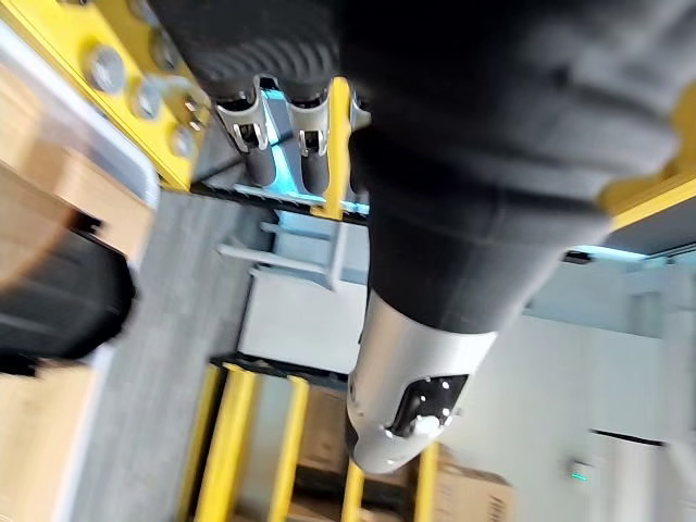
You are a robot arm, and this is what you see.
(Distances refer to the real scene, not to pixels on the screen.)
(1) How far is pixel (272, 170) from pixel (481, 259)?
Solution: Approx. 5.0 inches
(2) How far is pixel (412, 144) from pixel (368, 318)?
Solution: Approx. 2.2 inches
(3) How far is pixel (448, 246) from pixel (445, 101)?
Solution: Approx. 1.0 inches
(4) Depth-wise, how much farther is pixel (370, 463) than pixel (448, 246)?
Solution: Approx. 4.0 inches
(5) Estimate the camera's range to pixel (368, 318).
Solution: Approx. 4.0 inches
(6) What's the z-distance of pixel (445, 101) from the camera?
Solution: Approx. 2.3 inches
